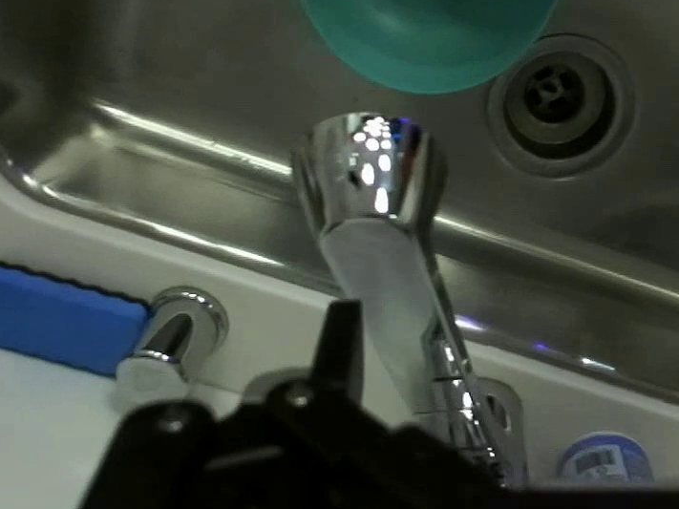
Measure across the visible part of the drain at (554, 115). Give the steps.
Real size ≈ 11.3 cm
Opposite edges: (507, 159), (617, 57)
Size in pixels = sqrt((617 - 507)^2 + (159 - 57)^2) = 150 px
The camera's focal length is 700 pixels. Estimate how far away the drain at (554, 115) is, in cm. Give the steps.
Distance = focal length * real size / size in pixels = 700 * 11.3 / 150 = 52.7 cm
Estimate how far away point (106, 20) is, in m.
0.51
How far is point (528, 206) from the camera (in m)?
0.59
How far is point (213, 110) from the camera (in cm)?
56.1
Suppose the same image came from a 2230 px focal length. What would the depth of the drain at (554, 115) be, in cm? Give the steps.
Distance = focal length * real size / size in pixels = 2230 * 11.3 / 150 = 168.0 cm
